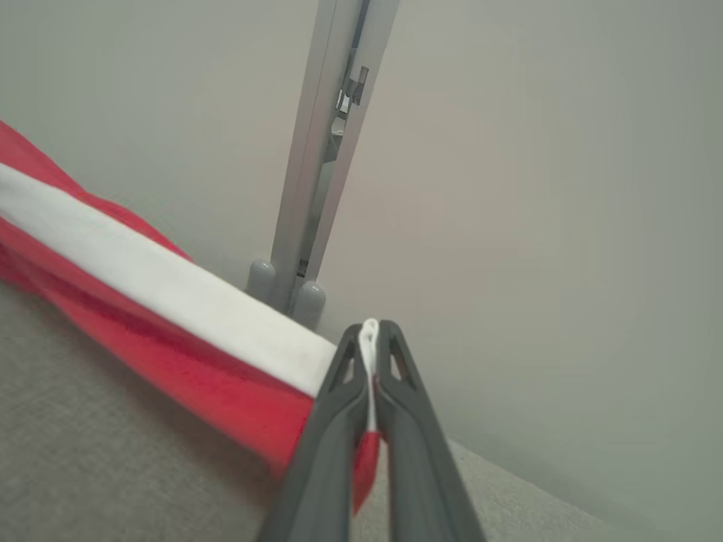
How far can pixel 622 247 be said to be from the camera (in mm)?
333

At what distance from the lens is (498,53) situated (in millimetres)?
329

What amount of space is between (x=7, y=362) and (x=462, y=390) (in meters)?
0.433

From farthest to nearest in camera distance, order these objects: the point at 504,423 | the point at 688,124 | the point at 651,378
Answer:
the point at 504,423, the point at 651,378, the point at 688,124

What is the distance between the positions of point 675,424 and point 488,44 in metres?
0.415

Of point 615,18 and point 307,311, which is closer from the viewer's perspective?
point 615,18

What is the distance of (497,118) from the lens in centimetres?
34.6

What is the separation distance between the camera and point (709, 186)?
291 mm

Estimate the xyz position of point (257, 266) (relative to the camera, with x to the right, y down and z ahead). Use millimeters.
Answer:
(-144, -6, 523)

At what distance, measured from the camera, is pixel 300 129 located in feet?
1.402

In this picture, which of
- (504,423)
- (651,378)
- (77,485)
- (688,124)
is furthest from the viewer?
(504,423)

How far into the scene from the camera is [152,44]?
46.6cm

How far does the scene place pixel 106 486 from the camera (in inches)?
4.90

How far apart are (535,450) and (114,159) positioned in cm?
71.8

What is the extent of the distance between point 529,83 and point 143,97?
1.536 feet

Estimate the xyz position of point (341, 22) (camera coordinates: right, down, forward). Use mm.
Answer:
(-19, -237, 373)

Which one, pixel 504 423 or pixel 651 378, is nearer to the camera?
pixel 651 378

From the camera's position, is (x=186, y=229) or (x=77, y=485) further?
(x=186, y=229)

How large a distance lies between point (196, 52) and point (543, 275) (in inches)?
18.03

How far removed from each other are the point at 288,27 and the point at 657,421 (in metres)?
0.557

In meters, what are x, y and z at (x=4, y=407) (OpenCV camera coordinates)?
(-0.139, 0.053, 0.138)

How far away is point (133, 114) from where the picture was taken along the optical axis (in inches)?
20.42

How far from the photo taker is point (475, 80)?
34.4 centimetres
